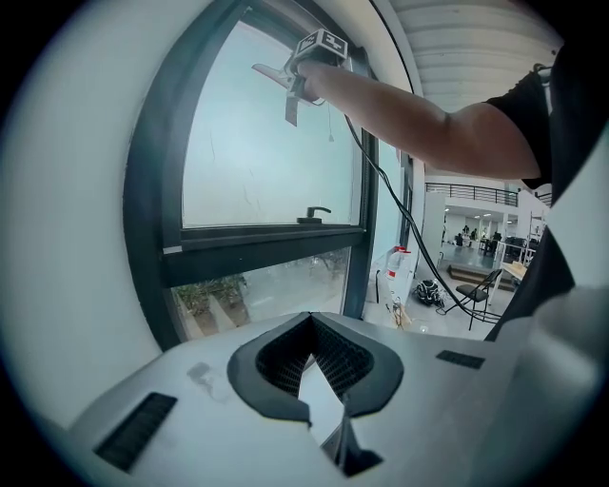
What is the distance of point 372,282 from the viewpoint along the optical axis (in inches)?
36.00

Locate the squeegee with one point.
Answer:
(275, 78)

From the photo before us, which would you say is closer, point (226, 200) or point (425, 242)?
point (226, 200)

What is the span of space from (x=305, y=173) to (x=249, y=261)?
372 mm

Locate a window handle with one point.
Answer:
[312, 212]

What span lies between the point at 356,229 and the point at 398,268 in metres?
1.086

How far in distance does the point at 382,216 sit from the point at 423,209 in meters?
2.096

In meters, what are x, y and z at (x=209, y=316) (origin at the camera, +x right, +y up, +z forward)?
(-0.285, -0.213, 0.348)

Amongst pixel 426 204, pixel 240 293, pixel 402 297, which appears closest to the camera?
pixel 240 293

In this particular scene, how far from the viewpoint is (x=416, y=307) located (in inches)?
65.26

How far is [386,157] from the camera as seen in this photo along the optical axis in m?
1.258

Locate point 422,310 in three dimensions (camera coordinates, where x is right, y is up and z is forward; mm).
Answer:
(1620, -936, 1584)

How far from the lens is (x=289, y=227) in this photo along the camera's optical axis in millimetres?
416

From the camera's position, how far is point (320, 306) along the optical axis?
31.49 inches

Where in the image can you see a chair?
(480, 289)

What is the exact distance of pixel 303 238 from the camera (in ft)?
1.457

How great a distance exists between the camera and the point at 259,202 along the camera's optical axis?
0.391 metres

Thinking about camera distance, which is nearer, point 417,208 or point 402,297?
point 402,297

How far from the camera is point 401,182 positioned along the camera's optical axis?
1.889 m

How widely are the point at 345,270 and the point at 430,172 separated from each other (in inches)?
163.84
